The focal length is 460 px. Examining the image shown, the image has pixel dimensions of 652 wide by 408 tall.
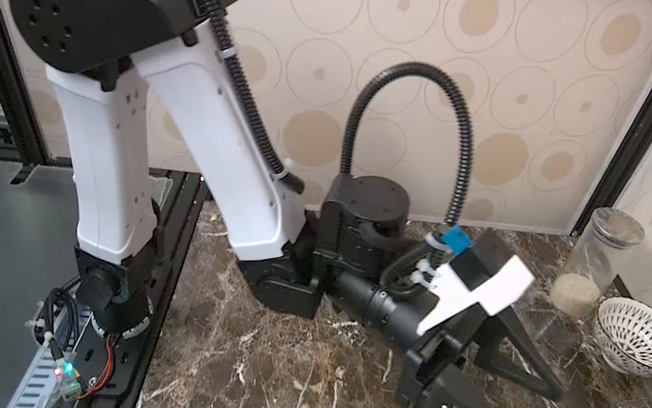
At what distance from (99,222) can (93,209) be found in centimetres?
1.5

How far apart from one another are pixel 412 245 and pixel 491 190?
1.808 ft

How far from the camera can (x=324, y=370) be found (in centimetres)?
57.0

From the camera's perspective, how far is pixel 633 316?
0.638m

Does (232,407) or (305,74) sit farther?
(305,74)

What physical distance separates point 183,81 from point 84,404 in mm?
388

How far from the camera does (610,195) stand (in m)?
0.815

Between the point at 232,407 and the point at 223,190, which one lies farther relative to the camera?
the point at 232,407

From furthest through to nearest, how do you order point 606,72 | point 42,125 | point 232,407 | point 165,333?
point 42,125 → point 606,72 → point 165,333 → point 232,407

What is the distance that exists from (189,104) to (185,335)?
1.184 ft

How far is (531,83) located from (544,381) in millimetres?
511

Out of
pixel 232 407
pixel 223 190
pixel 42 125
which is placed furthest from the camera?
pixel 42 125

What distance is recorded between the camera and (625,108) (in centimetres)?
75.1

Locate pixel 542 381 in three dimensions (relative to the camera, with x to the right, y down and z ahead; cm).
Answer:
(17.8, 13.5, 36.0)

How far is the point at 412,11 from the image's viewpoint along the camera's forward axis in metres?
0.666

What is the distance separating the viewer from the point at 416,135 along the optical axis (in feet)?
2.579

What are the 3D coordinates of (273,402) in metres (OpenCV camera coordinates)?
(-0.061, 0.219, 0.533)

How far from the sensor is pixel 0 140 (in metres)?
0.869

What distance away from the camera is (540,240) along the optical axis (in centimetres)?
81.2

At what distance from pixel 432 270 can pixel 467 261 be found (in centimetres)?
3.5

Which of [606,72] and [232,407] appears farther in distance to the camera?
[606,72]

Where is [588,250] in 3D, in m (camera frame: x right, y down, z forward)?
(0.374, 0.062, 0.627)

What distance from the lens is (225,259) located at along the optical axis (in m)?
0.692
